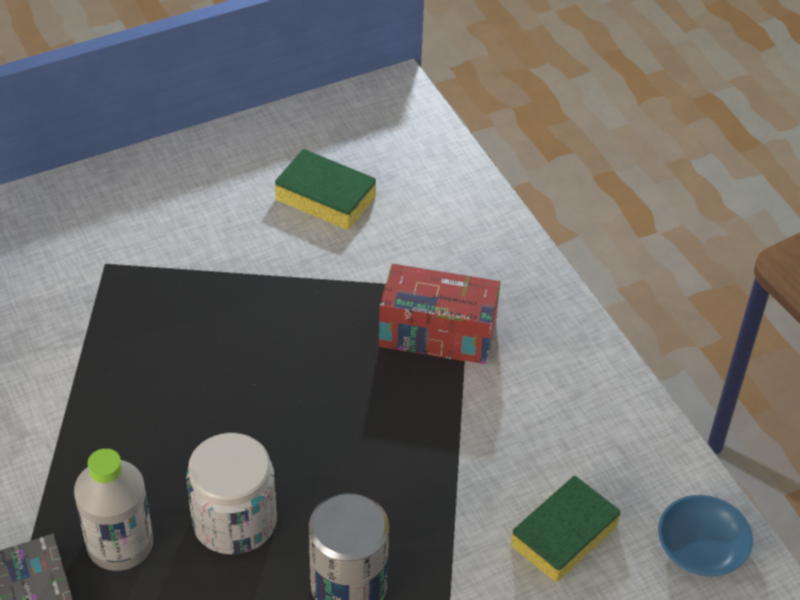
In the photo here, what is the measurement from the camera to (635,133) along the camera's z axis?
125.95 inches

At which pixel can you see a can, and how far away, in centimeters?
(348, 549), 144.3 centimeters

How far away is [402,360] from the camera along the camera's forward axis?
5.685 feet

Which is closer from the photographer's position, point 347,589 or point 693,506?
point 347,589

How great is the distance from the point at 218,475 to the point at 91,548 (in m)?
0.149

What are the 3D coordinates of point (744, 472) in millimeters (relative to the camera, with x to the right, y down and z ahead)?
(577, 289, 2653)

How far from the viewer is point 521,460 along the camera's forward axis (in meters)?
1.648

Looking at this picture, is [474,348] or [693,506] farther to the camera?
[474,348]

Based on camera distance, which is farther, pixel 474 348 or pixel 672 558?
pixel 474 348

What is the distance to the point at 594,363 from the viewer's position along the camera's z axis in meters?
1.737

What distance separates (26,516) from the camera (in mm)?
1588

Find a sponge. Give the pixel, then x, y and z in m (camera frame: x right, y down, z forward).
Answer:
[325, 189], at (-0.088, -0.130, 1.860)

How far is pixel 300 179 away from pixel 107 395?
1.182 ft

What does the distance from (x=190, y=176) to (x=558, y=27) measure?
1674mm

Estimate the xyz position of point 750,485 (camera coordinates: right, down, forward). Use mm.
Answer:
(583, 309, 2636)

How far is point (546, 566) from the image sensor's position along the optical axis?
154.6 centimetres

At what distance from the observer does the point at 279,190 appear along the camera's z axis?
187.3cm

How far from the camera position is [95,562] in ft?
5.092

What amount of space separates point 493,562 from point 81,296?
0.566 metres
